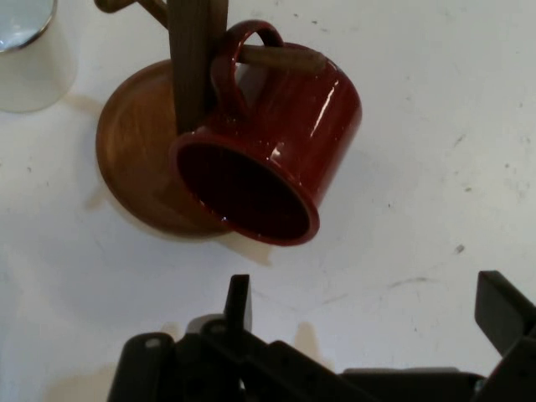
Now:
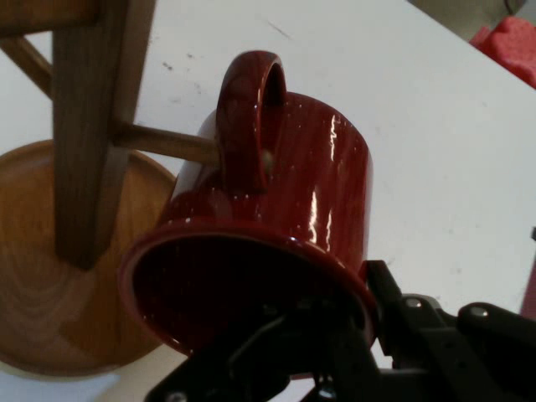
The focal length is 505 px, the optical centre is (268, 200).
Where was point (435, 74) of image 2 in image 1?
out of view
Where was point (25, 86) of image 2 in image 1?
[134, 16]
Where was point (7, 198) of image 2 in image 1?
[138, 109]
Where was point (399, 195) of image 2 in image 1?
[464, 75]
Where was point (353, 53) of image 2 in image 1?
out of view
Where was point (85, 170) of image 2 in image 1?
[194, 79]
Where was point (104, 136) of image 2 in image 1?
[206, 52]
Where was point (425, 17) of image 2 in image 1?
out of view
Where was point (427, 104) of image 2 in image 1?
out of view
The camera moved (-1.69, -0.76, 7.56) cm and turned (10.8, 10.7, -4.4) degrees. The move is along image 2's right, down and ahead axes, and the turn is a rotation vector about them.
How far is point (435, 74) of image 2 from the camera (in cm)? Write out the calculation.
Same point in image 1: out of view, so can't triangulate
Estimated depth ≈ 52.5 cm
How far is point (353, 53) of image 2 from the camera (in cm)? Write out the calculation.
Same point in image 1: out of view, so can't triangulate
Estimated depth ≈ 49.9 cm
